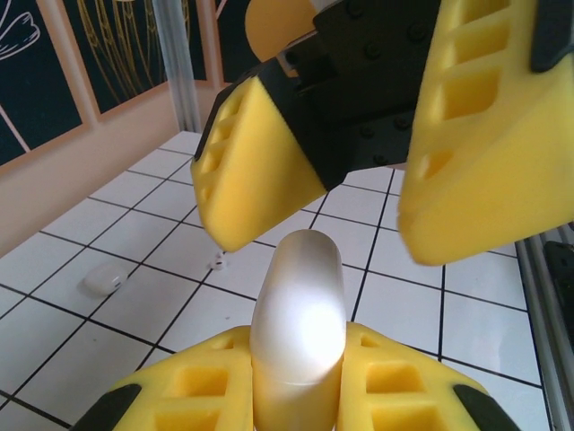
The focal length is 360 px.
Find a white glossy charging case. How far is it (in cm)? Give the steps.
Pixel: (105, 279)
Edges: (92, 291), (117, 266)
Size in the image = sqrt((117 - 92)^2 + (291 - 266)^2) = 35 px
Actual size ≈ 4.3 cm
Distance from the camera = focal length * actual size / size in the image = 360 * 4.3 / 35 = 44.2 cm
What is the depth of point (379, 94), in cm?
13.6
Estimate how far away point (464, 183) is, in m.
0.06
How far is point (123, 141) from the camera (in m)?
0.70
